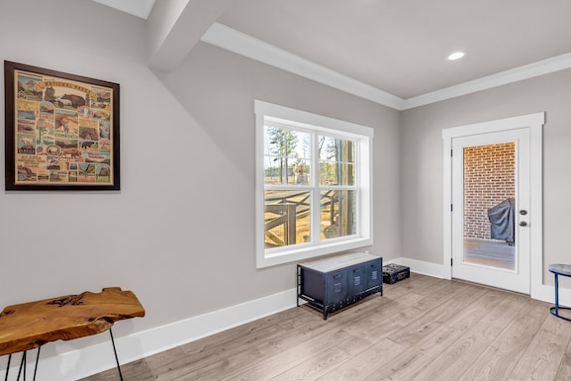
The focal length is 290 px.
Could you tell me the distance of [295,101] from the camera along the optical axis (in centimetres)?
319

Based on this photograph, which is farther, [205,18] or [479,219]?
[479,219]

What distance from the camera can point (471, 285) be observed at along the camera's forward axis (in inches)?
152

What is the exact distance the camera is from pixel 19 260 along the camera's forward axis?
1728 mm

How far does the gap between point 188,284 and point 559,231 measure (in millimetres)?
3976

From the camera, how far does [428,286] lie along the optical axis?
3796mm

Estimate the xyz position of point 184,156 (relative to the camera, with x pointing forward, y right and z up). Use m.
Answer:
(2.38, -0.85, 0.28)

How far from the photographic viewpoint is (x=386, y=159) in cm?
441

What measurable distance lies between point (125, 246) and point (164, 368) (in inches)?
36.2

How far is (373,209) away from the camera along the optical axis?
4.15 metres

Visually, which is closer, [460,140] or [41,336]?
[41,336]

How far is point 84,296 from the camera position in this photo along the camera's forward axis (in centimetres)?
178

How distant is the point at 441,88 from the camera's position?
4112 millimetres

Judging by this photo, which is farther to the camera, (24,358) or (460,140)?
(460,140)

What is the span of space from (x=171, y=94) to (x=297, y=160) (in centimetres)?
155

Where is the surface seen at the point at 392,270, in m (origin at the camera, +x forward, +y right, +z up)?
(4.04, 1.50, -1.13)

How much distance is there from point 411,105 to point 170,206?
395cm

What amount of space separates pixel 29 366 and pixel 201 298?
1145mm

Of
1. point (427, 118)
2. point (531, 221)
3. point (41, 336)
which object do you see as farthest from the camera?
point (427, 118)

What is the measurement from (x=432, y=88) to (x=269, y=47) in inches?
101

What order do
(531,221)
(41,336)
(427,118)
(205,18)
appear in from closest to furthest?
(41,336) → (205,18) → (531,221) → (427,118)

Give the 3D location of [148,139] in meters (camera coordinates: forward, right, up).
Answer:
(2.20, -1.07, 0.40)

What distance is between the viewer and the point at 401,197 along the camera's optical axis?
15.4 ft
